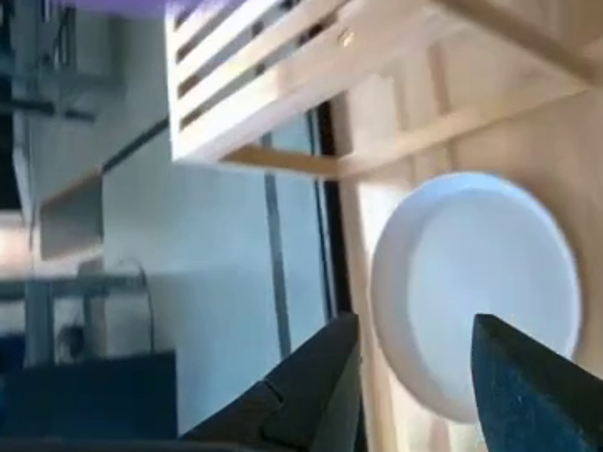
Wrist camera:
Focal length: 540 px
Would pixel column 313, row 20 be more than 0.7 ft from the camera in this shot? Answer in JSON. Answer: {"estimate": true}
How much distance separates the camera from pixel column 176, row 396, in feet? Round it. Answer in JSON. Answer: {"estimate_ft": 9}
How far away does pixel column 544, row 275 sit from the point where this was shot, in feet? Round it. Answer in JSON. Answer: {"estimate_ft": 1}
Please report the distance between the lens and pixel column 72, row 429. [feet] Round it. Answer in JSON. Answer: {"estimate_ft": 8}
